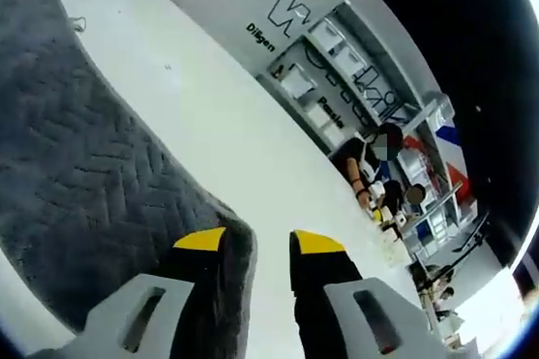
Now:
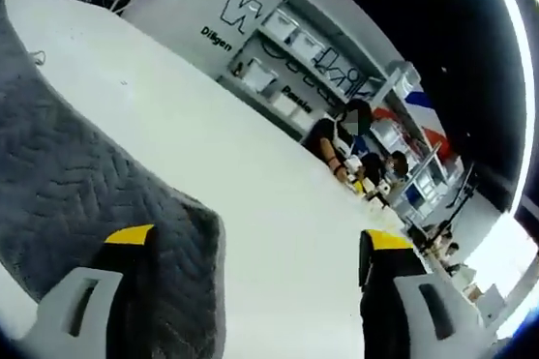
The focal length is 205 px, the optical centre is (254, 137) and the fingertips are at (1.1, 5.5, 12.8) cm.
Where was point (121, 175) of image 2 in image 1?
[155, 171]
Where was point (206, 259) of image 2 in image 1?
[235, 277]
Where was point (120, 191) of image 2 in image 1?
[153, 189]
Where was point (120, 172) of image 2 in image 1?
[154, 168]
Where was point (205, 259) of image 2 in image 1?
[234, 277]
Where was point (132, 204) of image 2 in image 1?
[164, 206]
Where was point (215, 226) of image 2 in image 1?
[248, 242]
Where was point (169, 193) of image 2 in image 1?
[205, 198]
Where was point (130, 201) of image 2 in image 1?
[162, 203]
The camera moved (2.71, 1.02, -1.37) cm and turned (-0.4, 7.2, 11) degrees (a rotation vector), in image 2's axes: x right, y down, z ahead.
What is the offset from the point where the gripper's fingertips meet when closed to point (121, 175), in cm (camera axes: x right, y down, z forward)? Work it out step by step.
In image 1: (155, 171)
Lens distortion: too large to triangulate
Depth ≈ 15.3 cm
Right of the camera ≈ -11.9 cm
Down from the camera ≈ 3.4 cm
Offset = (right, down, depth) − fingertips = (-11.9, 3.4, 15.3) − (1.1, 5.5, 12.8) = (-13.0, -2.1, 2.5) cm
Between the fingers? no
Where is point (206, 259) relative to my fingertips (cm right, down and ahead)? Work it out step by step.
In image 1: (235, 277)
Lens distortion: too large to triangulate
Depth ≈ 14.0 cm
Right of the camera ≈ -3.8 cm
Down from the camera ≈ 9.8 cm
Offset = (right, down, depth) − fingertips = (-3.8, 9.8, 14.0) − (1.1, 5.5, 12.8) = (-4.9, 4.3, 1.2) cm
Between the fingers? no
